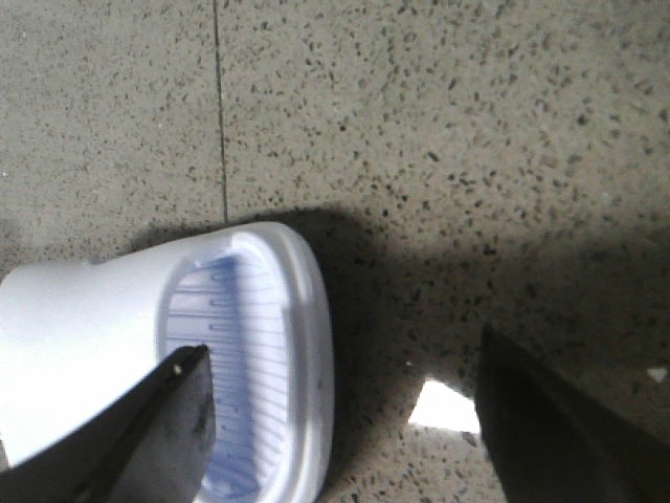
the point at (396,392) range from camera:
6.0 inches
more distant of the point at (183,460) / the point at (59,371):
the point at (59,371)
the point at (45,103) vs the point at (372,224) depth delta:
5.3 inches
